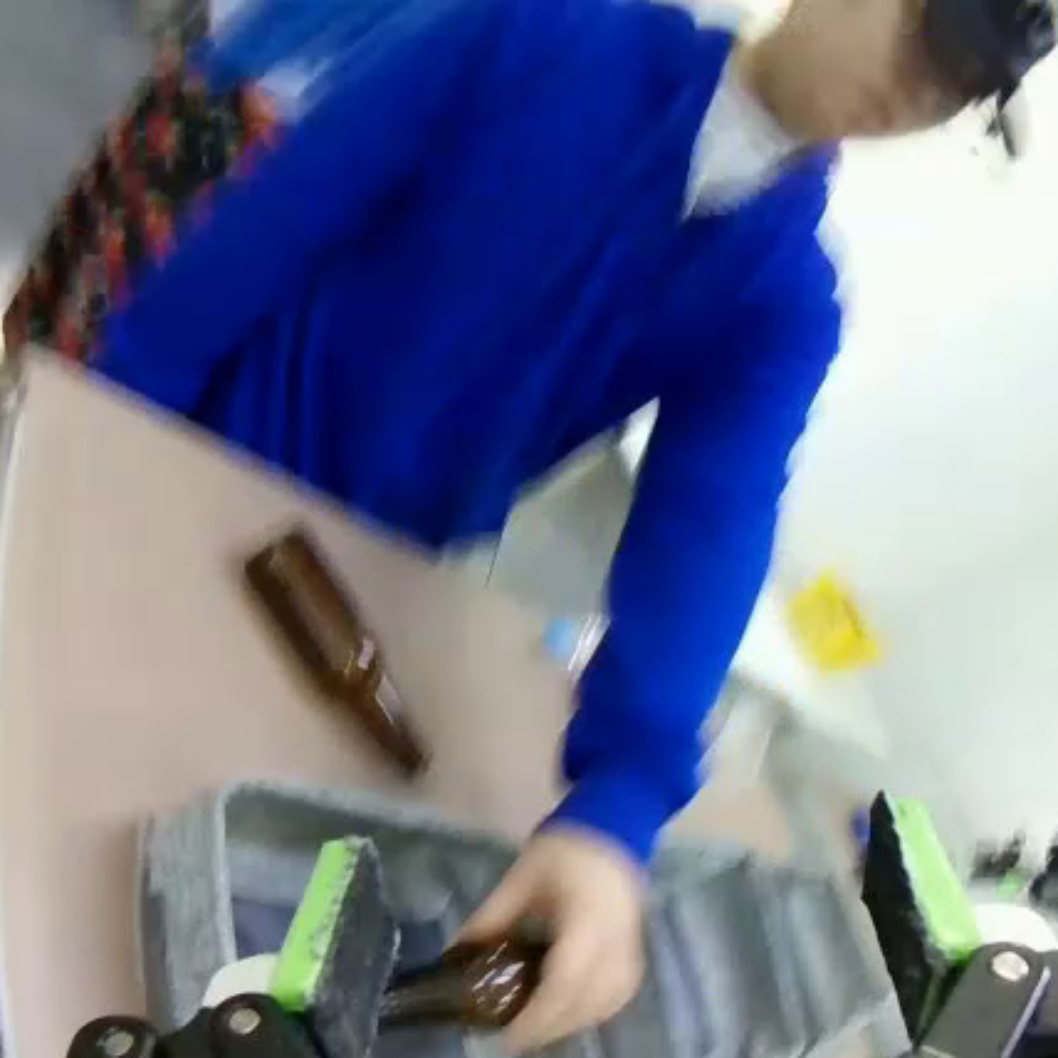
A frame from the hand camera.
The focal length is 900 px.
Find the true width of the brown bottle @ (302, 596). I need it in millimetres.
=> 51
Estimate the physical length of the brown bottle @ (302, 596) from the picture. I need it in millimetres.
=> 190
How far back from the lens is the brown bottle @ (302, 596)? I need it in millimetres.
=> 598
